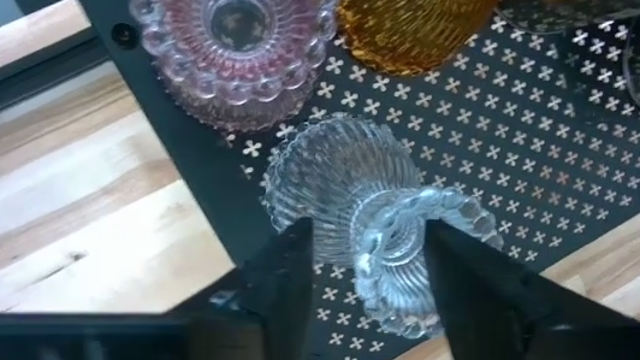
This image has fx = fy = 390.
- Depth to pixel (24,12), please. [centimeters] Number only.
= 27.4
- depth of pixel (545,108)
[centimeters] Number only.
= 19.1
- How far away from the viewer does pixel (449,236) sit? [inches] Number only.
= 3.6
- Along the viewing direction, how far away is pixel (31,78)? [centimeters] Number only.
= 25.7
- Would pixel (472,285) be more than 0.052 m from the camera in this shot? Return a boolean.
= True
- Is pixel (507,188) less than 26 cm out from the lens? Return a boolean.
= True
